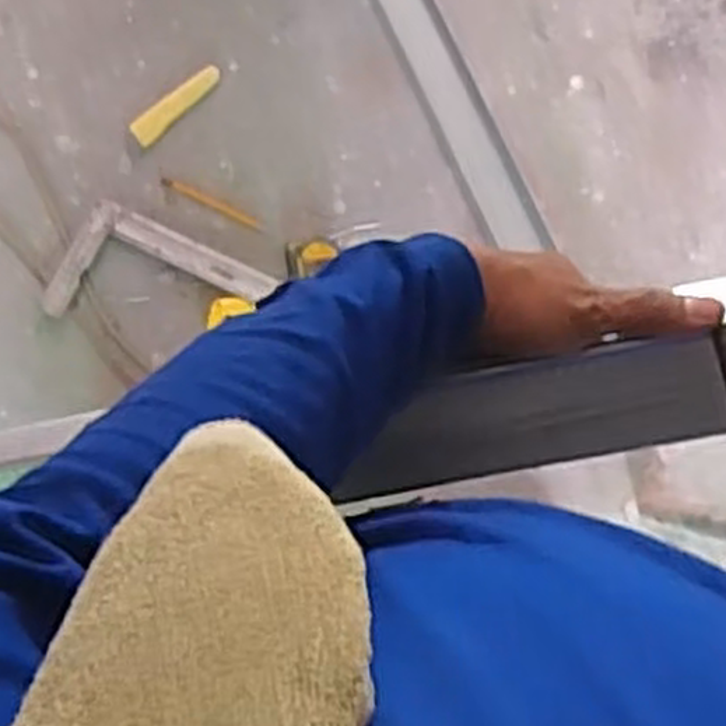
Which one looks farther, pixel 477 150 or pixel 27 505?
pixel 477 150

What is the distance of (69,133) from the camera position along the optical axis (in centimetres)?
129.9

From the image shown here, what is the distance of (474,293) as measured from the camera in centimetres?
47.7

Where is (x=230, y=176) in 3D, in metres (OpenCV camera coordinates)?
(-0.165, -0.231, 1.315)

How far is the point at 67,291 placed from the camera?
127.5 cm

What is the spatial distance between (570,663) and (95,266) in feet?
3.553

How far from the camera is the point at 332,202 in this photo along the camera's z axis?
132.5cm

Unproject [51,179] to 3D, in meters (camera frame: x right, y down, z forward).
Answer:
(-0.382, -0.224, 1.289)

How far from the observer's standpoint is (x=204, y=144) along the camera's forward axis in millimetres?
1316

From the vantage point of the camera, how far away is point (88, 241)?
4.203 feet

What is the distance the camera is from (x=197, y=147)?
51.77 inches

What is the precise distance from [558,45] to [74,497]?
3.792 ft

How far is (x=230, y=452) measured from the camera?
29.7 centimetres

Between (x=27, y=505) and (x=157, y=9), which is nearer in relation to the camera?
(x=27, y=505)

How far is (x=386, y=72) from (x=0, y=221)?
509mm

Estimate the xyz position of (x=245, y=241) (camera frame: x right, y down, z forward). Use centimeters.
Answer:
(-14.4, -15.0, 130.7)

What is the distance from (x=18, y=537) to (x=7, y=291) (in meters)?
1.040

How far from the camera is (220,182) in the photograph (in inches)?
51.70

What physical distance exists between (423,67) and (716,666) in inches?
44.08

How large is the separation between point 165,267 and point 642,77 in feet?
2.083
